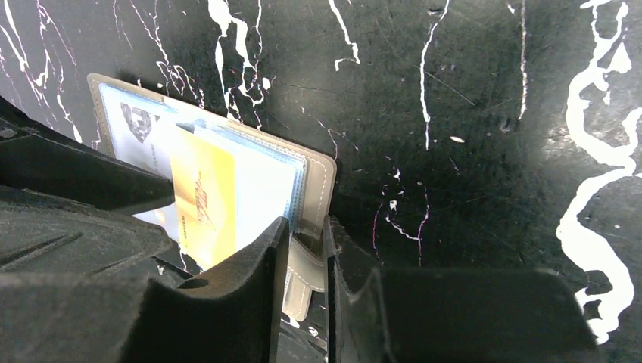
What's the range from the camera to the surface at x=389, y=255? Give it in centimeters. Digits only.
14.3

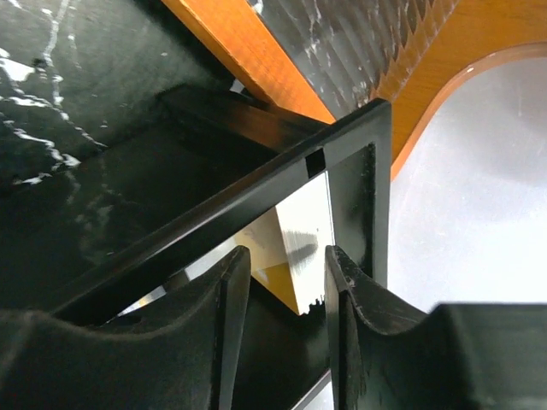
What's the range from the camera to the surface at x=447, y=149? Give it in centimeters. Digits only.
27.8

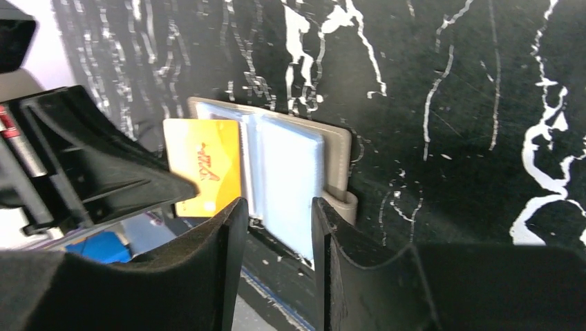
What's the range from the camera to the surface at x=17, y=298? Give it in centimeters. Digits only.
3.0

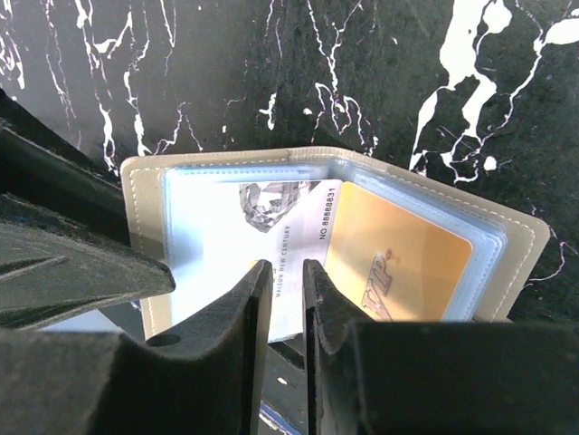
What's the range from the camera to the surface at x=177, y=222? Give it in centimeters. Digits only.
14.4

